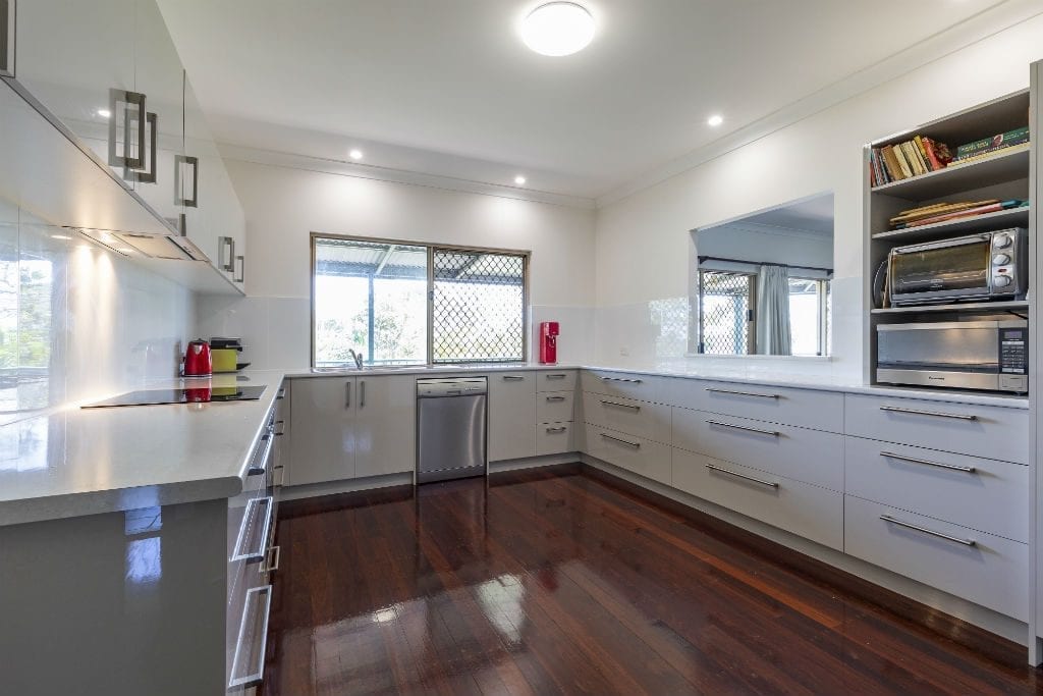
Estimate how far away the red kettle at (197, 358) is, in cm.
291.4
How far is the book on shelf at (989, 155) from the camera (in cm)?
189.1
